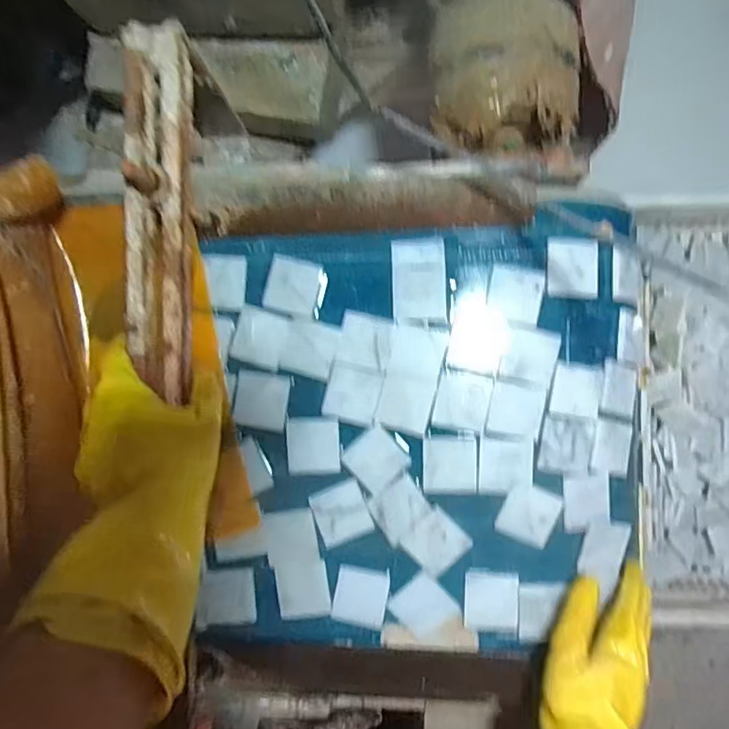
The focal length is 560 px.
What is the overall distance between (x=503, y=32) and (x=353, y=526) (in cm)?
51.0

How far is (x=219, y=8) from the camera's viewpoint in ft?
2.049

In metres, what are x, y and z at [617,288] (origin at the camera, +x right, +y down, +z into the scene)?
(0.237, -0.071, 0.527)

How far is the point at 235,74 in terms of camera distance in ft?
2.311

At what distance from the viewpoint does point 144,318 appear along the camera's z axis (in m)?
0.431

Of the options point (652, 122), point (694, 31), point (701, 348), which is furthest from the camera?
point (652, 122)

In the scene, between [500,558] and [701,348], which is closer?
[500,558]

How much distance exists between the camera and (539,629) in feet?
1.644

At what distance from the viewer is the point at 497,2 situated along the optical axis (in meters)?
0.578

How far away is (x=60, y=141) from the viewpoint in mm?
863

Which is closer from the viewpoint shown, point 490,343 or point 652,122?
point 490,343

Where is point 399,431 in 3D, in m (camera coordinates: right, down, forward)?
(0.031, 0.060, 0.511)

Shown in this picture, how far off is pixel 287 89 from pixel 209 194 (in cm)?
26.3

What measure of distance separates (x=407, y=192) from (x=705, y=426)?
0.598 meters

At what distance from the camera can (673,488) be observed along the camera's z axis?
82.0 cm

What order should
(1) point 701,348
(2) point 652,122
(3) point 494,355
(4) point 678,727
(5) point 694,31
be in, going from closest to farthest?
1. (3) point 494,355
2. (1) point 701,348
3. (4) point 678,727
4. (5) point 694,31
5. (2) point 652,122

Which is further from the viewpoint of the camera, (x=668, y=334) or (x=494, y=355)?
(x=668, y=334)

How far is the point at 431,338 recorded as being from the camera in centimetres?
50.9

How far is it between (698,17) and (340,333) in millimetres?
1413

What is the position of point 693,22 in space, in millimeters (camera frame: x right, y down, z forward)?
(791, -822, 1357)

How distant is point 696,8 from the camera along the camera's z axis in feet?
4.383

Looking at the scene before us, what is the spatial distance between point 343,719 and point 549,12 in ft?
4.181

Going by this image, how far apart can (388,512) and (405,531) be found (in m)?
0.022
